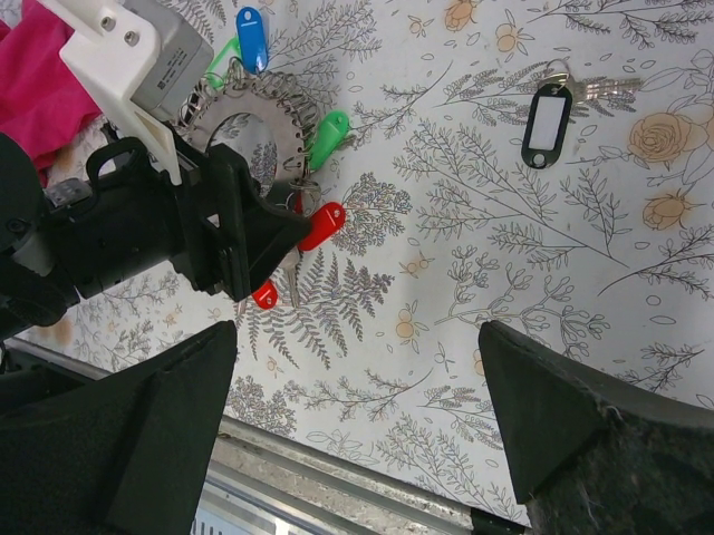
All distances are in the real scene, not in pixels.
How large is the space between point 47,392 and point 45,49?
0.38 meters

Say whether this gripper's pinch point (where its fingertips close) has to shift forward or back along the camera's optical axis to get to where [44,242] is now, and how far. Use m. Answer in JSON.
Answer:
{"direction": "forward", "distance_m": 0.035}

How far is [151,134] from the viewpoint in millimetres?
203

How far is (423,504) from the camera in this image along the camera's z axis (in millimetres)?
301

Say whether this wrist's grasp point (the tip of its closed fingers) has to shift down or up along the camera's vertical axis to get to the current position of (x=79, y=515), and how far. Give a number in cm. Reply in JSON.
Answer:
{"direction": "down", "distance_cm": 2.0}

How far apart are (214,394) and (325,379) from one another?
8.56 inches

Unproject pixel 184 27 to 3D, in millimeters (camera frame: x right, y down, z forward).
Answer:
(-76, -106, 186)

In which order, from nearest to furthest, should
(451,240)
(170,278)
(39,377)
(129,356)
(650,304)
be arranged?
(650,304)
(451,240)
(170,278)
(129,356)
(39,377)

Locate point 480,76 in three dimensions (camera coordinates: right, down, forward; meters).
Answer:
(0.075, -0.124, 0.274)

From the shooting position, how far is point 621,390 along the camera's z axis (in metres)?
0.09

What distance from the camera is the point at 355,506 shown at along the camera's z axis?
32.8cm

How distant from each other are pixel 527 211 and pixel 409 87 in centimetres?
11.6

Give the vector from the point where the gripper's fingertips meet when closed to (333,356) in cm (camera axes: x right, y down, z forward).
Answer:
(-2.1, 4.5, 18.4)

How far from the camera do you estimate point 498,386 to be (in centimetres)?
13.1

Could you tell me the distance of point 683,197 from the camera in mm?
226

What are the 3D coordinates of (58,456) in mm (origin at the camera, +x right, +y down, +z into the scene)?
(-43, 26, 62)

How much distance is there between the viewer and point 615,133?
0.24m

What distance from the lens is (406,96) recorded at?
0.30 m

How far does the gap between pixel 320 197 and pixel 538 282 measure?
6.57 inches

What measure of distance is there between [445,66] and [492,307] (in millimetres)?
159

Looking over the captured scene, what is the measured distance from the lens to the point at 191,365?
108mm

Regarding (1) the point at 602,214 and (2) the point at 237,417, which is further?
(2) the point at 237,417

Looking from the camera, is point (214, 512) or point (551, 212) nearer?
point (551, 212)

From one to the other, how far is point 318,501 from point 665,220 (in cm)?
30.8

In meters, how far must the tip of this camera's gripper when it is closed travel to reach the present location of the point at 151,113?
0.14

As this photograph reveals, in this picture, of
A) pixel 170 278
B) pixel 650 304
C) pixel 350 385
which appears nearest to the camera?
pixel 650 304

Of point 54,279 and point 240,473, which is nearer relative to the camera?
point 54,279
